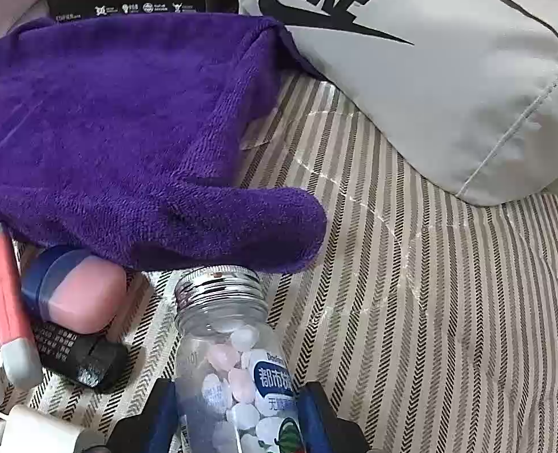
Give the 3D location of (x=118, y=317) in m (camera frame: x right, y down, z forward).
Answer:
(-0.064, 0.035, 0.126)

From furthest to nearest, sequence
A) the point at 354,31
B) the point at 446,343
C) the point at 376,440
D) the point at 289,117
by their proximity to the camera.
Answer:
the point at 289,117 → the point at 354,31 → the point at 446,343 → the point at 376,440

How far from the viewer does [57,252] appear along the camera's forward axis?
0.120m

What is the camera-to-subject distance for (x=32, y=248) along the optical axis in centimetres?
14.1

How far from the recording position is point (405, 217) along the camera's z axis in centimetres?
17.7

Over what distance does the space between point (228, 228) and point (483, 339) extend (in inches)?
4.96

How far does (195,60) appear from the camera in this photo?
0.239m

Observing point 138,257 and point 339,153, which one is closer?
point 138,257

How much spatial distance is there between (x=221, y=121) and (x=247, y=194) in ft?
0.161

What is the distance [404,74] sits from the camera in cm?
17.1

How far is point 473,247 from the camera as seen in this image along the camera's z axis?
0.172 meters

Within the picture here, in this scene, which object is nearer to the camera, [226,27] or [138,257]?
[138,257]

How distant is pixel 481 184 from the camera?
17.7 centimetres

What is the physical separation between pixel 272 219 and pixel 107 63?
230mm

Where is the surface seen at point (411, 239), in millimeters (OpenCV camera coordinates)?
(67, 4, 168)

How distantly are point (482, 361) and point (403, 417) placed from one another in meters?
0.050

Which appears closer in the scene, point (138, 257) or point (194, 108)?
point (138, 257)

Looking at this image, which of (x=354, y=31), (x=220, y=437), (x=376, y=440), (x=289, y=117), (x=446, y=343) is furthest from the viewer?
(x=289, y=117)

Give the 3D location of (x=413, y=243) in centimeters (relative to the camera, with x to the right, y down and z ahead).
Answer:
(6.7, 0.6, 16.7)

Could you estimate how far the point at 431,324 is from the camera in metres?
0.141

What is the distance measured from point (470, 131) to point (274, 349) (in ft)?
0.469

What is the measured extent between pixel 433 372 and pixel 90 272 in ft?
0.467

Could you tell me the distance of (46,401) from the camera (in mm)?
100
